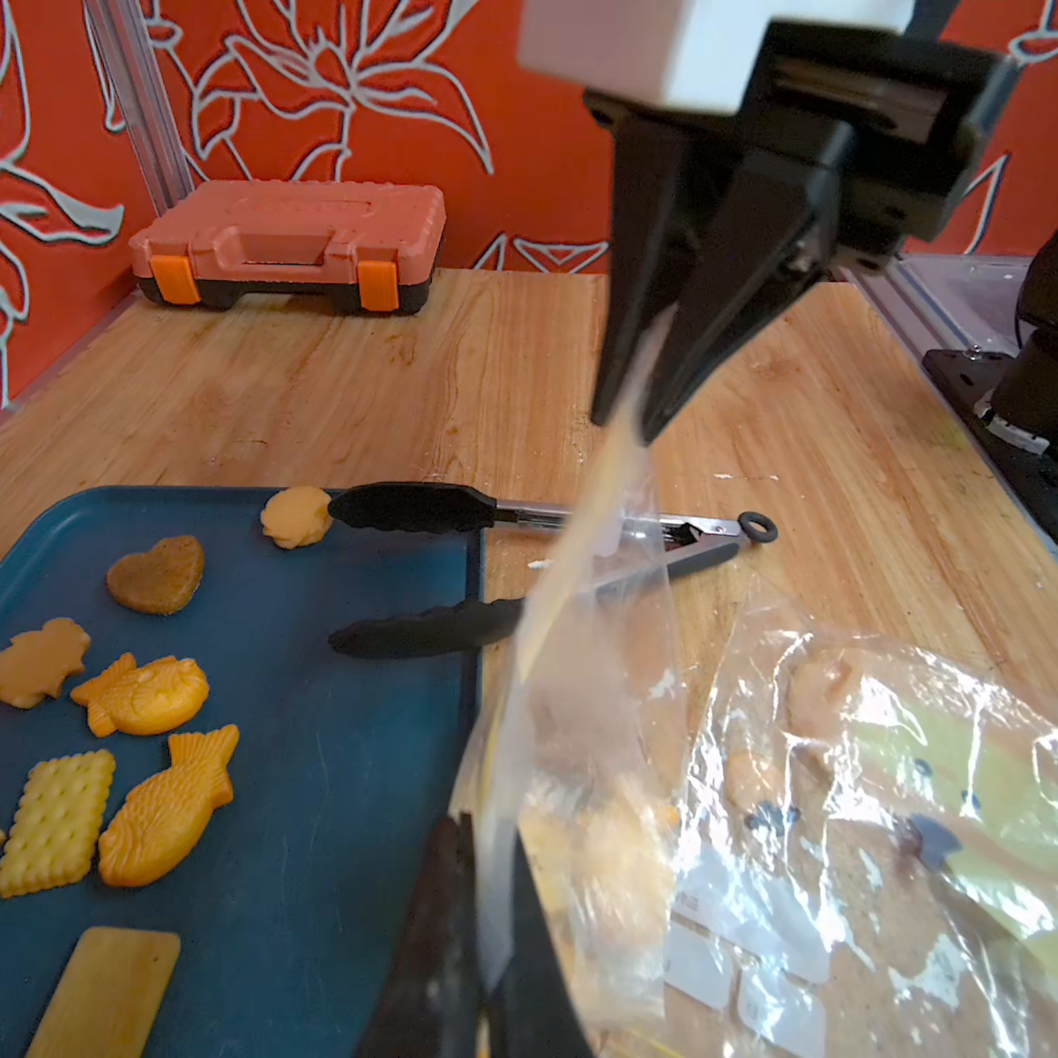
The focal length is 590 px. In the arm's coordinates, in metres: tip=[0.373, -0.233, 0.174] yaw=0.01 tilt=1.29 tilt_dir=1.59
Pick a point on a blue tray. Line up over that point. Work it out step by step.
Blue tray: pixel (344, 751)
Spot straight below the gripper: (505, 1025)
Offset right in the image ~ -0.069 m
Offset up in the image ~ 0.089 m
Image right, in the arm's axes = (cos(yaw), sin(yaw)) = (cos(0.01), sin(0.01)) = (1.000, 0.010)
Image up, in the arm's axes = (-sin(yaw), cos(yaw)) = (-0.010, 1.000)
Move = offset right * image right + offset up * image up = -0.069 * (1.000, 0.010) + 0.089 * (-0.010, 1.000) = (-0.070, 0.088) m
Target = tip + move = (0.373, -0.233) + (-0.070, 0.088) = (0.303, -0.145) m
Length of the move = sqrt((-0.070)**2 + 0.088**2) = 0.112 m
Lined up already (within 0.02 m)? 0.112 >= 0.02, so no
